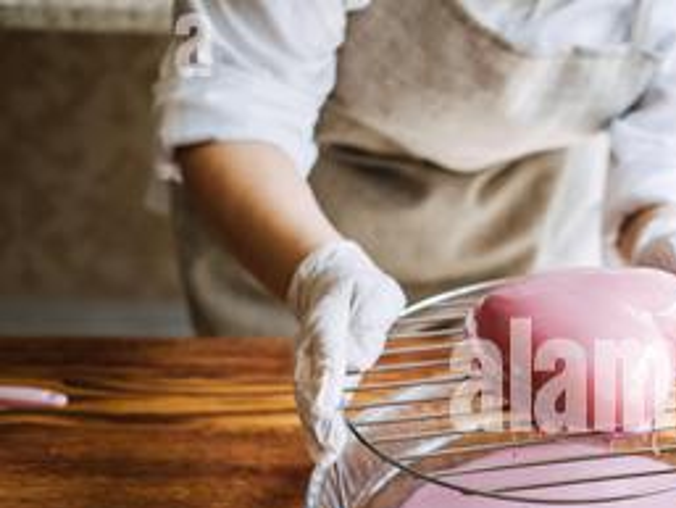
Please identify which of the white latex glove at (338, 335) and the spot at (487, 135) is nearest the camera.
white latex glove at (338, 335)
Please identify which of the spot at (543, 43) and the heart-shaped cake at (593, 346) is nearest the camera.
heart-shaped cake at (593, 346)
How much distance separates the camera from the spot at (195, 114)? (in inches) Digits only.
55
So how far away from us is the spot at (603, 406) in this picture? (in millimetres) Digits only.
1176
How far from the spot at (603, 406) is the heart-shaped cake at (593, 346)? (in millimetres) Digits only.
34
